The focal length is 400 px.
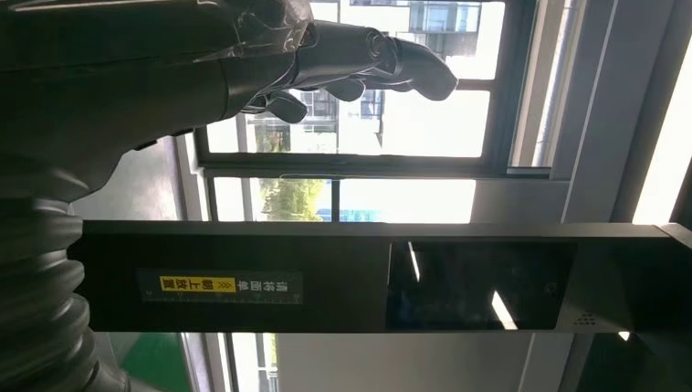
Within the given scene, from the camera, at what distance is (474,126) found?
255.4 centimetres

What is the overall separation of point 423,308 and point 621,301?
228mm

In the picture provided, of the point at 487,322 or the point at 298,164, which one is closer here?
the point at 487,322

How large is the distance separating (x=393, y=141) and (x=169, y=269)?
2.265m

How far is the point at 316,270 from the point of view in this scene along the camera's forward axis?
1.502ft

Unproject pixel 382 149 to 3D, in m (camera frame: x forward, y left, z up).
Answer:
(2.650, -0.240, 0.311)

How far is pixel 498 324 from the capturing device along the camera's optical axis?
0.472 metres

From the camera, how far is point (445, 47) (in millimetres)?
2408

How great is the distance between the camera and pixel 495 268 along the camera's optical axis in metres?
0.447

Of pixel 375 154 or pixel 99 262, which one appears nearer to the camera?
pixel 99 262

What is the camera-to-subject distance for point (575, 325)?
47.0 centimetres

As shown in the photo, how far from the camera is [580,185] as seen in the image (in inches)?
88.14

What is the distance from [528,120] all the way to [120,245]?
2.525m

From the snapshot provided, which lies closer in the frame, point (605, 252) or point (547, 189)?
point (605, 252)

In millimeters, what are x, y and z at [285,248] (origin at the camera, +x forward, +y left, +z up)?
(449, 69, -60)

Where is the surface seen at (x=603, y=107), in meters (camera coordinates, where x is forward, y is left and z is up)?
(2.111, -1.384, 0.475)

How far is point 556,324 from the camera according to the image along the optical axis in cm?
47.0

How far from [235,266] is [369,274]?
156 millimetres

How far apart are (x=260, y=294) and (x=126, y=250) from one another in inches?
6.53

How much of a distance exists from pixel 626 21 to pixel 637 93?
1.229ft

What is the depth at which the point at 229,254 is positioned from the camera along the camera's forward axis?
0.456 meters
